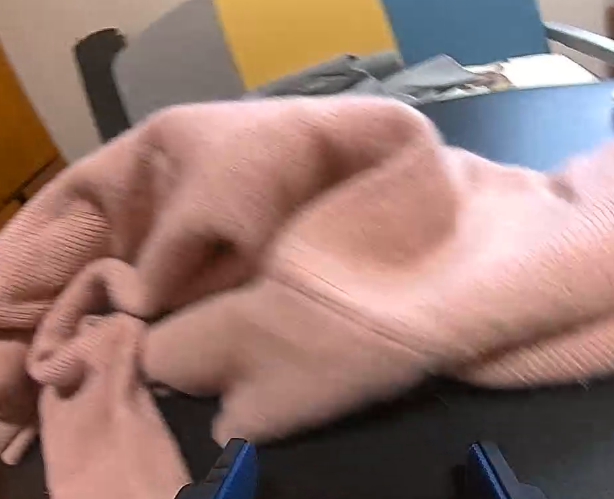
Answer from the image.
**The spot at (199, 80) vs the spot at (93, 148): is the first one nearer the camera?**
yes

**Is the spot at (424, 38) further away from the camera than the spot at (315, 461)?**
yes

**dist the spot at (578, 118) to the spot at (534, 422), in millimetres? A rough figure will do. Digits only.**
341

